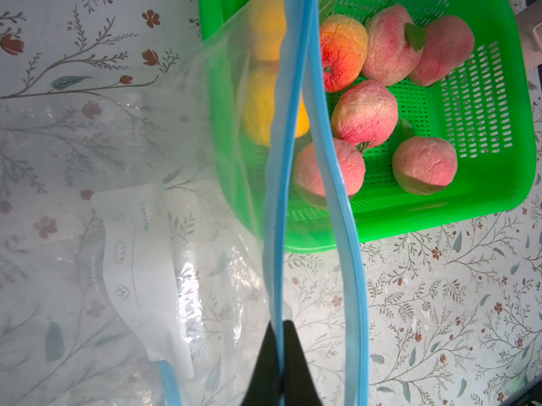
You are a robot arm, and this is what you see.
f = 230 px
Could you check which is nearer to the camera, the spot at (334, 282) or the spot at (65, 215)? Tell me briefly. Should be the spot at (65, 215).
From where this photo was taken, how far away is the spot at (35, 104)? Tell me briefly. I'd estimate 21.2 centimeters.
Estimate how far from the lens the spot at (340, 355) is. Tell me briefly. 27.7 centimeters.
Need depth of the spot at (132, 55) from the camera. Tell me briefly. About 23.5 centimeters.
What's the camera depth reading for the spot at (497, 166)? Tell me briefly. It's 27.1 centimeters away.
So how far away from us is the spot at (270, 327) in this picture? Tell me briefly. About 8.7 centimeters from the camera.
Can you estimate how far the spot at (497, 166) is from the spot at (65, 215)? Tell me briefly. 47.5 centimeters
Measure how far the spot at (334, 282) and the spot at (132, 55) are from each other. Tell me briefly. Just about 32.1 centimeters.
